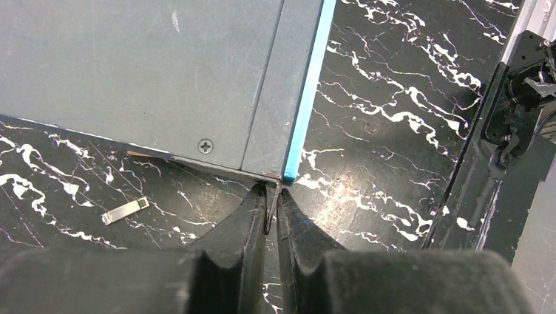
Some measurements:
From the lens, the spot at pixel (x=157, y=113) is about 11.6 centimetres away.
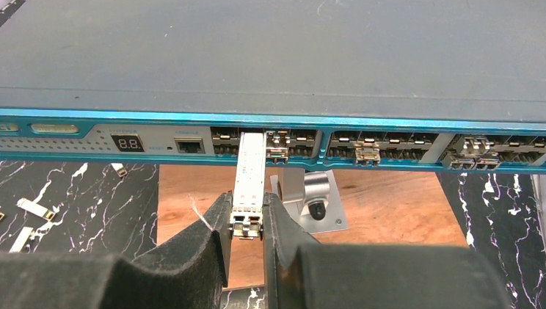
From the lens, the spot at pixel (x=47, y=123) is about 16.6 centimetres away.
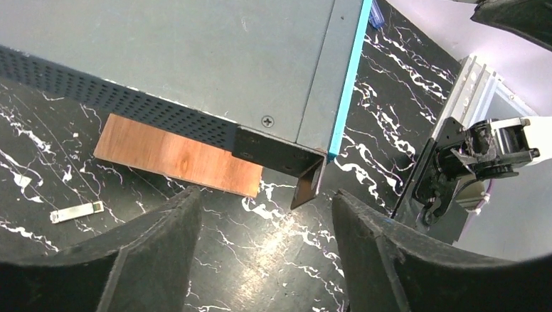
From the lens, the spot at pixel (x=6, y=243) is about 34.4 centimetres away.
